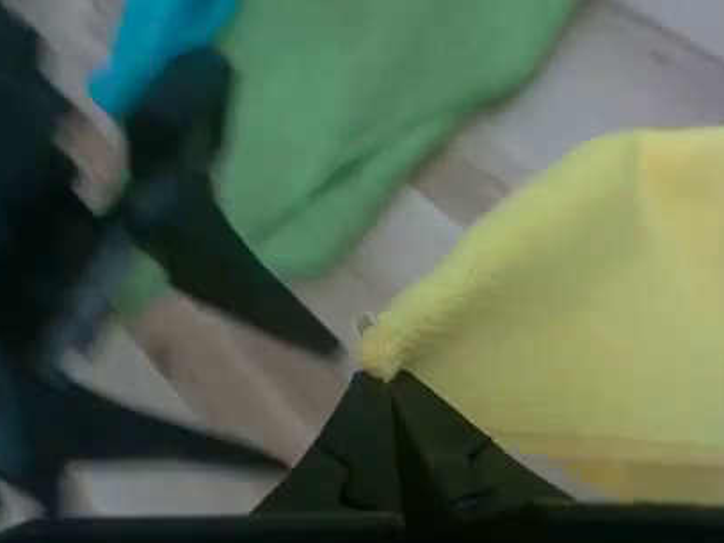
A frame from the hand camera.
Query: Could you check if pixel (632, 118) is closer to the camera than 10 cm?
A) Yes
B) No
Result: B)
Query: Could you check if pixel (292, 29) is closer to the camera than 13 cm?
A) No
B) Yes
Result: A)
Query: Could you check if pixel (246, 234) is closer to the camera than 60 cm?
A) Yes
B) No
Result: A)
